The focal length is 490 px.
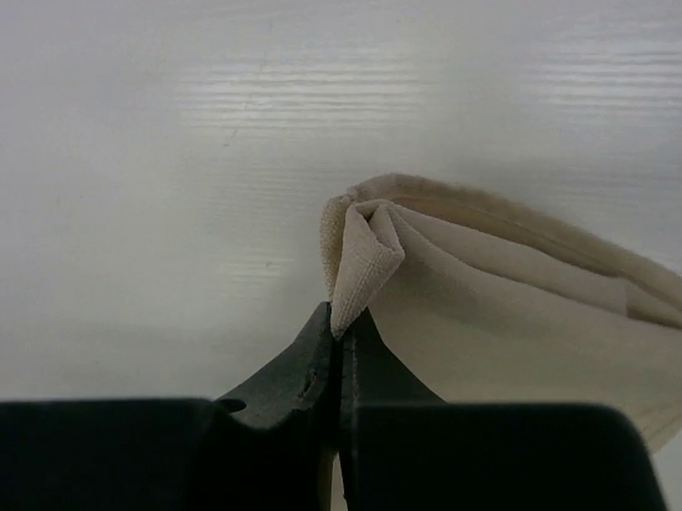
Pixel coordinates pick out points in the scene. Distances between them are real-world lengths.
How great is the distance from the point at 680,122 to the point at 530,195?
71 mm

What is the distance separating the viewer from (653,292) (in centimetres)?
22.8

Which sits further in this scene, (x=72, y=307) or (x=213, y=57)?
(x=72, y=307)

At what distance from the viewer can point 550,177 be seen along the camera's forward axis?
23.3 centimetres

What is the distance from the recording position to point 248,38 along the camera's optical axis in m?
0.254

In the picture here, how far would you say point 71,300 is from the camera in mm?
338

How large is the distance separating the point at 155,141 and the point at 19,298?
0.165m

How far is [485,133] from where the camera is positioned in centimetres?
23.5

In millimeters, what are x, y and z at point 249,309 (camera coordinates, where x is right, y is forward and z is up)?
(-54, 300, -32)

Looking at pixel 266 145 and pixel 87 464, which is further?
pixel 266 145

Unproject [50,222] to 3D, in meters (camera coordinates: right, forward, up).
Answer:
(-0.188, 0.324, 0.022)

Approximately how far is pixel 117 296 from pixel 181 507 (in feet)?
1.066

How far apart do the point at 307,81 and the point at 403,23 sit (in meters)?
0.056

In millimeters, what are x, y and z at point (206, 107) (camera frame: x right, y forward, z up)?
(-74, 271, 81)

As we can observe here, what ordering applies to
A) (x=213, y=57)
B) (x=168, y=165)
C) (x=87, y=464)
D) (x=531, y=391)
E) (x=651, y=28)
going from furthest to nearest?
(x=168, y=165) > (x=213, y=57) > (x=531, y=391) > (x=651, y=28) > (x=87, y=464)

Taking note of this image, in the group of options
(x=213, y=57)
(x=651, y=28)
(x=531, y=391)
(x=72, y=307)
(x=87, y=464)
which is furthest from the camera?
(x=72, y=307)

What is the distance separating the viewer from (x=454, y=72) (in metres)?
0.231

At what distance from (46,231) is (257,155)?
16.2 cm

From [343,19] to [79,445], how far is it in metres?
0.243

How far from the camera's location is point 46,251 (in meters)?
0.332

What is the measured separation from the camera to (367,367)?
9.2 cm

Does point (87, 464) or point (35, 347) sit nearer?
point (87, 464)

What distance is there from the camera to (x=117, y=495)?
0.031 m
